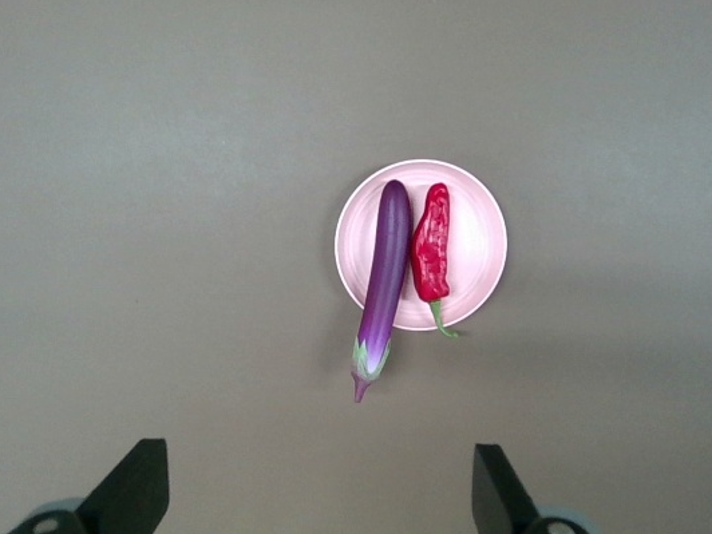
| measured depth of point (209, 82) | 0.610 metres |
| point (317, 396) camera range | 0.651 metres |
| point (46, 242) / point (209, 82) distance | 0.284 metres |
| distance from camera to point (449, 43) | 0.598 metres |
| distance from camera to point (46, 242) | 0.638 metres |
